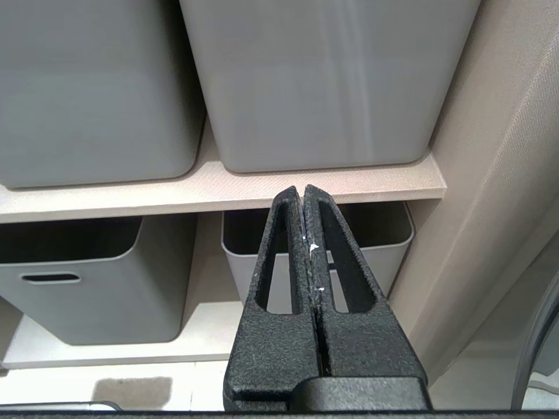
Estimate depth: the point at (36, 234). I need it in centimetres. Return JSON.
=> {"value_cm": 63.0}
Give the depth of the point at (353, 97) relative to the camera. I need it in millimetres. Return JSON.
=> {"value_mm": 337}
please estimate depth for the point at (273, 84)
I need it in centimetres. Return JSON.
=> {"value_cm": 32.4}
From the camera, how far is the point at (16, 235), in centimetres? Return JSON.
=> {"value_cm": 58.7}
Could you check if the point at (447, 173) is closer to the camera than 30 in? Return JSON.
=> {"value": true}
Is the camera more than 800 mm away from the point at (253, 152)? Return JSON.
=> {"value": false}
